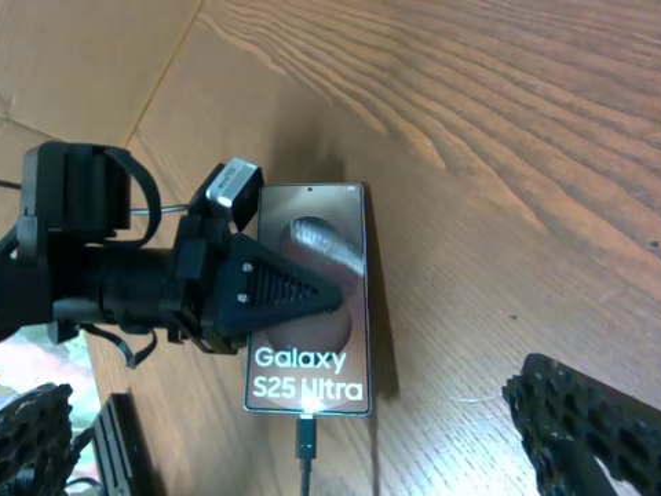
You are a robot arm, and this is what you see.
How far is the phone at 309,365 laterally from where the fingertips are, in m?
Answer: 0.020 metres to the right
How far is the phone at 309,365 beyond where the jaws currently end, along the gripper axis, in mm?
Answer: 152 millimetres
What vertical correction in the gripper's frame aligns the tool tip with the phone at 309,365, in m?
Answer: 0.114 metres down
